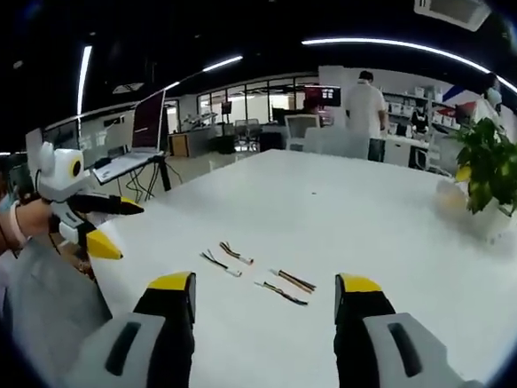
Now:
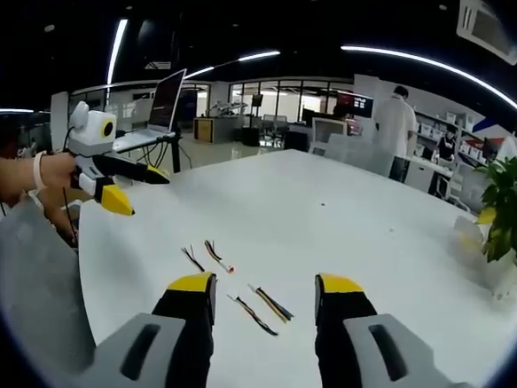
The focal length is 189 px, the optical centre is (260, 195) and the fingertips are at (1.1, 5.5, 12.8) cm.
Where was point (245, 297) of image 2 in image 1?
[271, 281]
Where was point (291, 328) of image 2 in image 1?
[316, 297]
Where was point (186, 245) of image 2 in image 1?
[203, 250]
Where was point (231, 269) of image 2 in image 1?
[251, 261]
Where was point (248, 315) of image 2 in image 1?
[277, 294]
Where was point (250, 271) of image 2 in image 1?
[269, 258]
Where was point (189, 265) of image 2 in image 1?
[210, 266]
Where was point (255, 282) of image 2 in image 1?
[276, 267]
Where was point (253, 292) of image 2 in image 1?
[276, 276]
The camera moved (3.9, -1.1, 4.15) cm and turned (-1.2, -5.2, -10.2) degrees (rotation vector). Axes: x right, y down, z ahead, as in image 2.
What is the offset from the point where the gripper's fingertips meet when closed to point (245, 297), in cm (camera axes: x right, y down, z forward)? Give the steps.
Match in image 1: (271, 281)
Lens distortion: large, but it has little effect on this depth
Corrected for the turn = (271, 281) rotated by (1.2, 5.2, 10.2) degrees = (273, 279)
Disparity in x = 273 - 245 = 28 px
Pixels from centre = 273 - 260 = 13 px
Depth = (focal length * move right - pixels from centre * move ahead) / disparity = (189 * 3.9 - 13 * 4.15) / 28 = (737.1 - 53.95) / 28 = 683.15 / 28 = 24.4 cm
Right of the camera ~ -2.3 cm
Down from the camera ~ 14.9 cm
Offset = (right, down, depth) - fingertips = (-2.3, 14.9, 24.4) - (1.1, 5.5, 12.8) = (-3.4, 9.4, 11.6) cm
Is that point where the fingertips would close? no
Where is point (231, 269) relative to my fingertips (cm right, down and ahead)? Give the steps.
Match in image 1: (251, 261)
Lens distortion: small
Corrected for the turn = (251, 261) rotated by (1.2, 5.2, 10.2) degrees = (257, 255)
Disparity in x = 257 - 231 = 26 px
Pixels from centre = 257 - 260 = -3 px
Depth = (focal length * move right - pixels from centre * move ahead) / disparity = (189 * 3.9 - (-3) * 4.15) / 26 = (737.1 - (-12.45)) / 26 = 749.55 / 26 = 28.8 cm
Right of the camera ~ -4.8 cm
Down from the camera ~ 12.1 cm
Offset = (right, down, depth) - fingertips = (-4.8, 12.1, 28.8) - (1.1, 5.5, 12.8) = (-5.9, 6.6, 16.0) cm
Is that point where the fingertips would close? no
